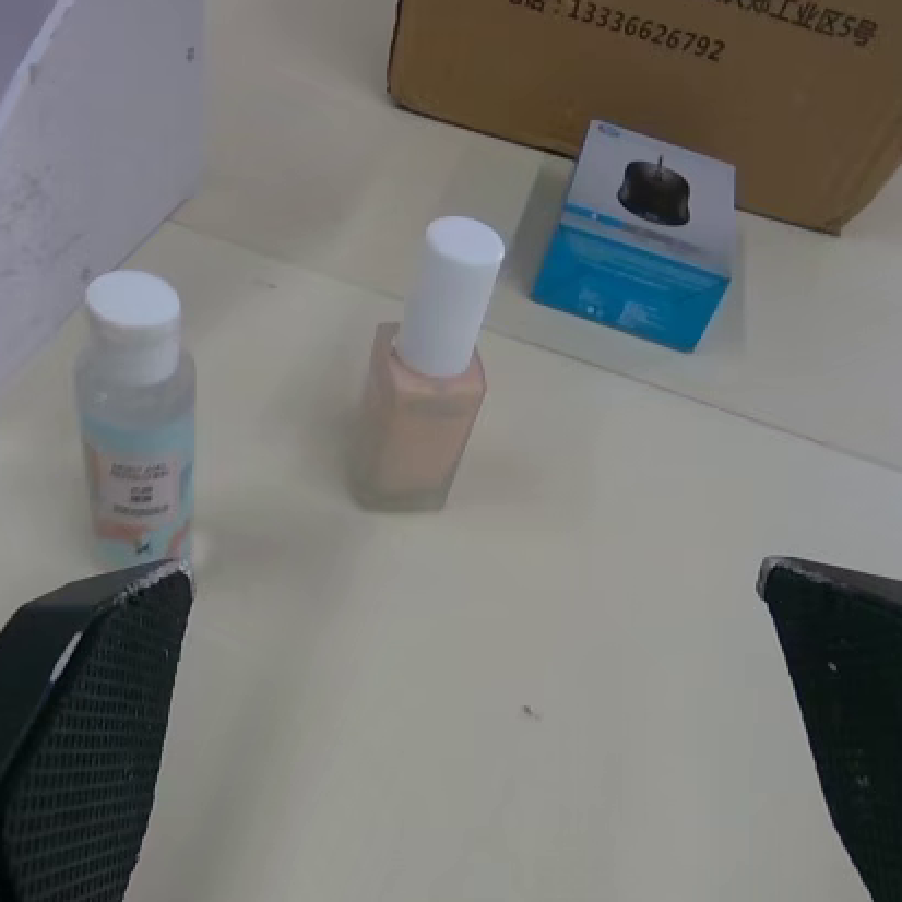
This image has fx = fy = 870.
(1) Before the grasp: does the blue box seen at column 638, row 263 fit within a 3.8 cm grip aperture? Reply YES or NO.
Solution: NO
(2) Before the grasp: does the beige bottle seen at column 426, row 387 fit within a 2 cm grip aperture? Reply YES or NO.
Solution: NO
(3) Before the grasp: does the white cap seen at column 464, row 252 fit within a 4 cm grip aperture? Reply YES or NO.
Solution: YES
